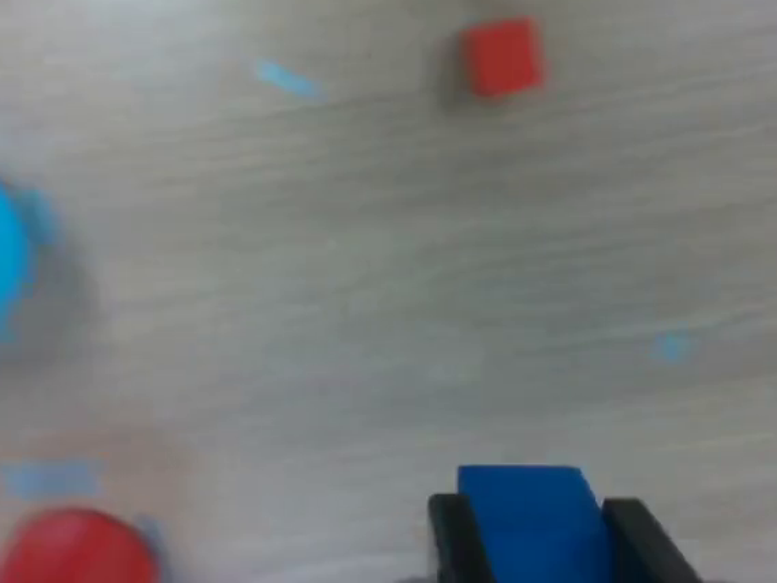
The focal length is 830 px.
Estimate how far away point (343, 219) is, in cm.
36.9
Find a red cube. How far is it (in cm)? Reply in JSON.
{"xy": [503, 49], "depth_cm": 32.1}
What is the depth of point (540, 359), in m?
0.391
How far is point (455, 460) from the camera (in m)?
0.408
